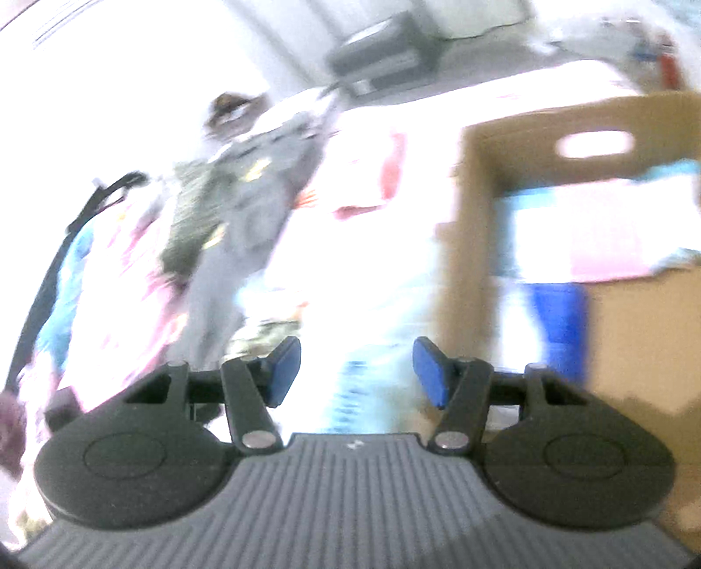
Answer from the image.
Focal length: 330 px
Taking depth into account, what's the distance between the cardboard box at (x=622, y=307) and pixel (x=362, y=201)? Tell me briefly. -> I get 368 mm.
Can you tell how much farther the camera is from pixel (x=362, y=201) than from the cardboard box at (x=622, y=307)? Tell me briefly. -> About 252 mm.
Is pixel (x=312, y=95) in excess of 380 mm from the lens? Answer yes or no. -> yes
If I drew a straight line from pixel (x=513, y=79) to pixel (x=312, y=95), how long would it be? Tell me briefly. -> It's about 519 mm.
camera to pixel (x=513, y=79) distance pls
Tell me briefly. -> 483 mm or so.
